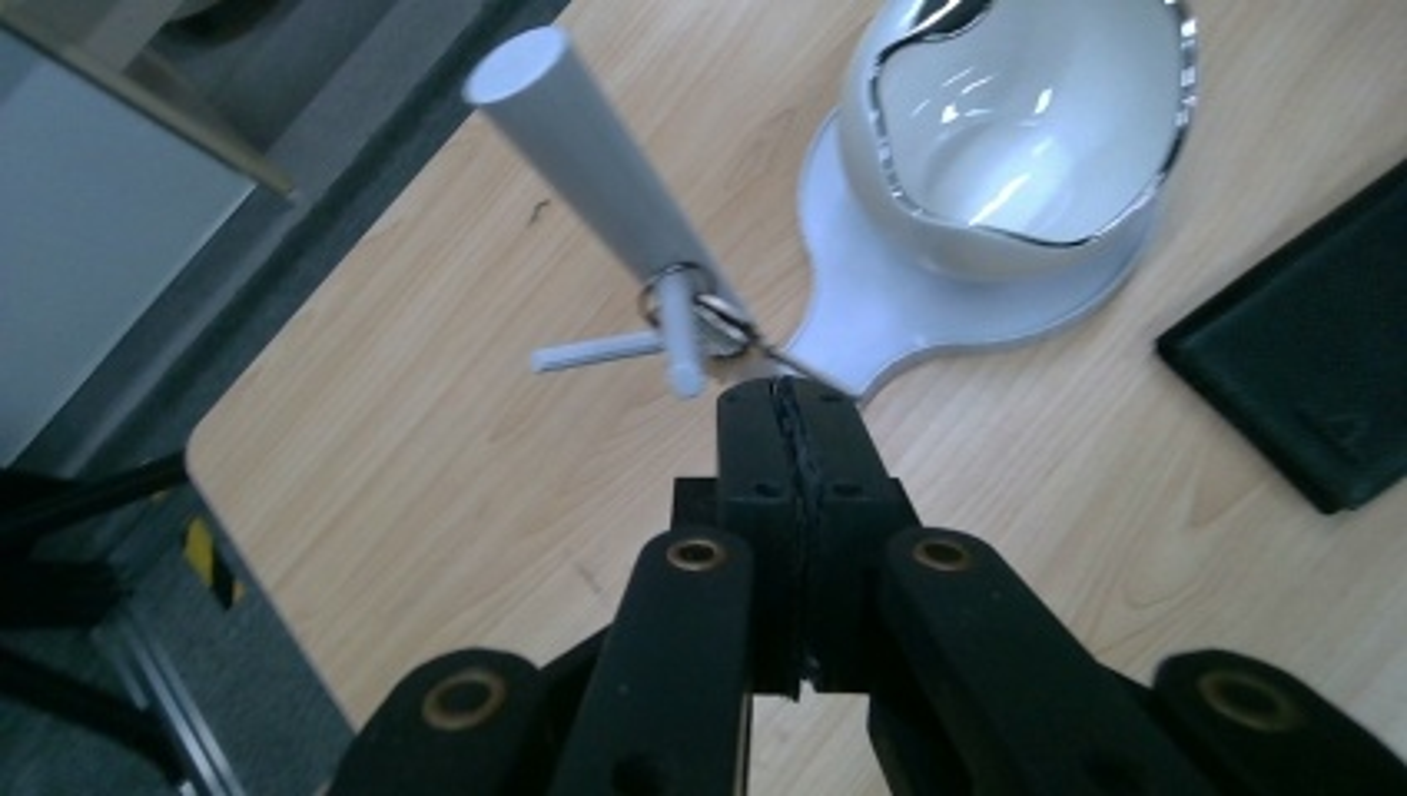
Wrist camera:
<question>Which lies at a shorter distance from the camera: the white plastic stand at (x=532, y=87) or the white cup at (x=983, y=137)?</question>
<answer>The white plastic stand is nearer.</answer>
